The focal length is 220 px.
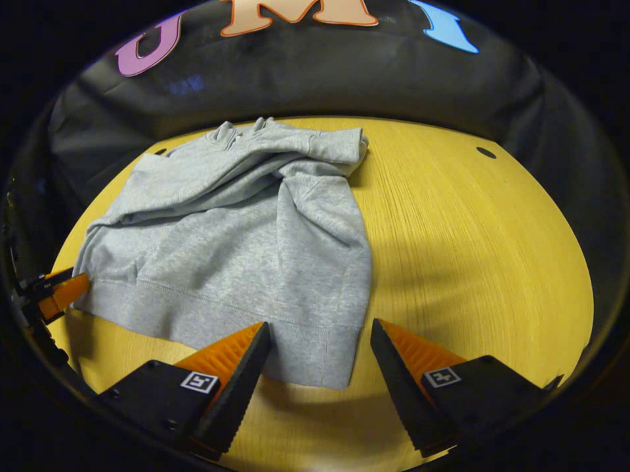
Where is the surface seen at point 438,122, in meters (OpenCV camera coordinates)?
(0.341, -0.362, 0.430)

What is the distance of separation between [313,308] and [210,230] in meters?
0.140

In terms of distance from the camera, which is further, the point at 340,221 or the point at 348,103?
the point at 348,103

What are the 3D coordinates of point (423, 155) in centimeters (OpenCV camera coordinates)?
(19.6, -16.7, 32.1)

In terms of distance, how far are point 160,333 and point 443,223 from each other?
0.314 metres

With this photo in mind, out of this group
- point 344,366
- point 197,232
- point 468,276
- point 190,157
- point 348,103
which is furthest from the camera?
point 348,103

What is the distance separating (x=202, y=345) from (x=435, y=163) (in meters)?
0.419

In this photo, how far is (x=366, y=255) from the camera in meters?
0.166

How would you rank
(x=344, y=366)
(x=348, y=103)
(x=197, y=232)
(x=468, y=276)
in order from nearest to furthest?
(x=344, y=366), (x=468, y=276), (x=197, y=232), (x=348, y=103)

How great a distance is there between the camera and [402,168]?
0.948ft

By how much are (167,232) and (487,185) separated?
48.0cm

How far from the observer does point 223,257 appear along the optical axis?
180mm

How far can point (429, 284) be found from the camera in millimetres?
165

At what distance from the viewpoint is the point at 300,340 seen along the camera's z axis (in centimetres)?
13.0

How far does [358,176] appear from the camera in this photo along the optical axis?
0.277m

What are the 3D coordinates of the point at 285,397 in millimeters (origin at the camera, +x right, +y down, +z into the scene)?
(-22, 132, 108)

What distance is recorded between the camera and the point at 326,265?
17.0 centimetres

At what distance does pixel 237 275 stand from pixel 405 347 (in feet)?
0.466

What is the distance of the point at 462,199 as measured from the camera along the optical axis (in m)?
0.239

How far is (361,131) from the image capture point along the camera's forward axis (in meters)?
0.244

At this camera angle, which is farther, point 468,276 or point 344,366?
point 468,276

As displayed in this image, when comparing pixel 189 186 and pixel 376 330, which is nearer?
pixel 376 330

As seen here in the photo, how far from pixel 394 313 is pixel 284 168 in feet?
0.622
